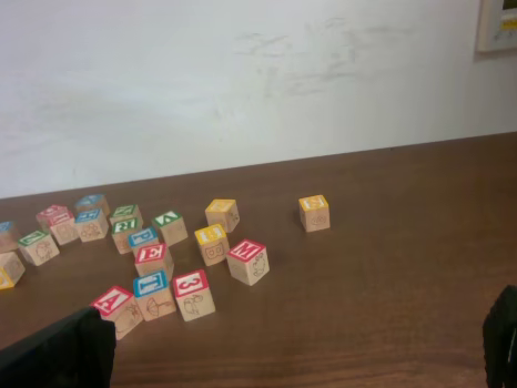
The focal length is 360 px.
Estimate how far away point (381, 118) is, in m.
0.603
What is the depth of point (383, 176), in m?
0.537
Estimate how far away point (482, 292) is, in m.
0.321
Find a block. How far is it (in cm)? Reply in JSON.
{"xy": [191, 288], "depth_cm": 32.7}
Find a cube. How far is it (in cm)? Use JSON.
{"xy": [154, 297], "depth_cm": 32.8}
